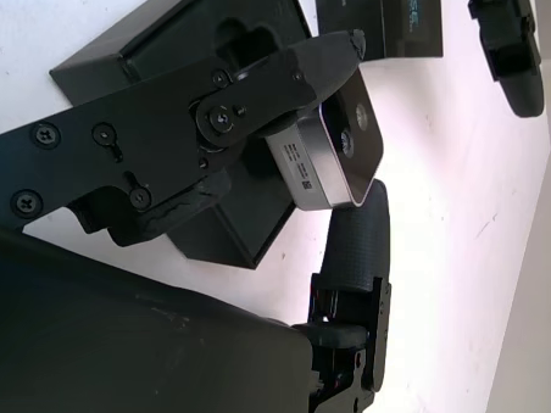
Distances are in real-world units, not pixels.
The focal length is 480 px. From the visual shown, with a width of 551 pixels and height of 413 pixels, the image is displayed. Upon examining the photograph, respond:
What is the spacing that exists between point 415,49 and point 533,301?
0.748m

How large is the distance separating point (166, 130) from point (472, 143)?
487 mm

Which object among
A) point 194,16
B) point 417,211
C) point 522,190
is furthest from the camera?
point 522,190

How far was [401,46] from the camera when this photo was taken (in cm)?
26.6

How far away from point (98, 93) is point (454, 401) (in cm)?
51.0

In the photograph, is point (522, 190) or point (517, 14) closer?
point (517, 14)

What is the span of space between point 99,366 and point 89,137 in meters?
0.034

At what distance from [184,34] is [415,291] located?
328 mm

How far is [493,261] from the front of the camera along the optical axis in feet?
1.987

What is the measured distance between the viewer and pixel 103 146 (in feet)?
0.246

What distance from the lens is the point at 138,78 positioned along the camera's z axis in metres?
0.135

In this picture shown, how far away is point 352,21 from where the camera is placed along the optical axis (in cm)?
25.7

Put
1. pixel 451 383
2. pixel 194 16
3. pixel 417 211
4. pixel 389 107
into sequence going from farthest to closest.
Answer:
pixel 451 383, pixel 417 211, pixel 389 107, pixel 194 16

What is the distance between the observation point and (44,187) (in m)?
0.069

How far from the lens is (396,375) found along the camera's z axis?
15.33 inches

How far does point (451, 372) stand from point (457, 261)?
119mm

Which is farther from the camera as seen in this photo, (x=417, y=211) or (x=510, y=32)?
(x=417, y=211)

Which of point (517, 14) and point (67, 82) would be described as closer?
point (67, 82)

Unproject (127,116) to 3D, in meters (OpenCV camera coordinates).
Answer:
(-0.024, -0.015, 0.078)

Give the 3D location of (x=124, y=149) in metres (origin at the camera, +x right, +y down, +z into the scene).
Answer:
(-0.024, -0.009, 0.077)

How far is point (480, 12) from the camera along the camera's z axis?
0.837 ft

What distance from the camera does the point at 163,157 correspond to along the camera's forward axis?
0.082m

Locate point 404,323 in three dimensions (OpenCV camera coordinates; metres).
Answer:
(0.107, 0.097, 0.395)
